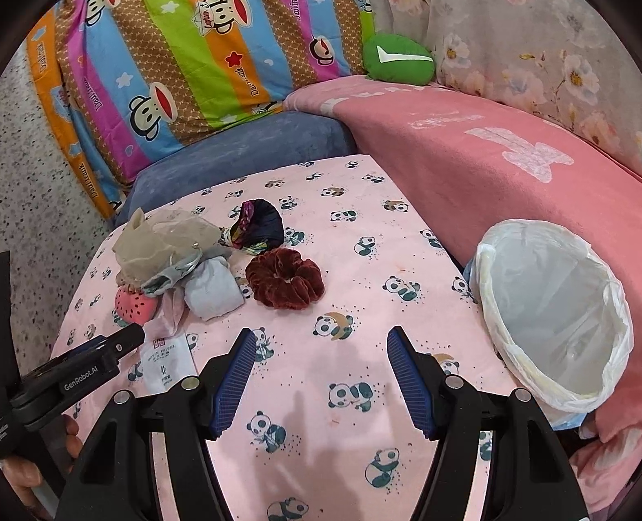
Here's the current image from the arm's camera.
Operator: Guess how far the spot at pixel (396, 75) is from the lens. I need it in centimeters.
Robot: About 90.7 cm.
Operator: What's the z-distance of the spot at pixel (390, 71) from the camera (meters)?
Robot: 0.903 m or so.
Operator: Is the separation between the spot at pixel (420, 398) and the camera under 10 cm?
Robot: Yes.
